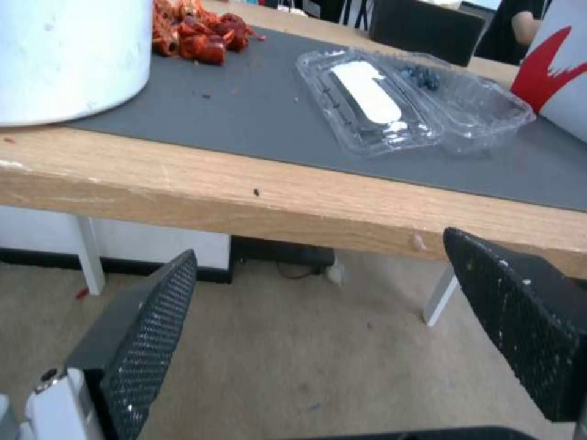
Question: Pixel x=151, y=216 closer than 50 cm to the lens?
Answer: yes

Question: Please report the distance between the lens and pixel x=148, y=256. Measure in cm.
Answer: ~107.9 cm

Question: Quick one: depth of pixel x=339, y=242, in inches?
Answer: ~8.3 in

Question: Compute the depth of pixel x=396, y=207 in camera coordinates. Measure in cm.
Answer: ~22.4 cm

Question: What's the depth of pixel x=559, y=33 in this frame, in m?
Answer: ~0.447 m

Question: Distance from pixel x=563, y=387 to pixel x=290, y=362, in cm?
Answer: ~96.9 cm

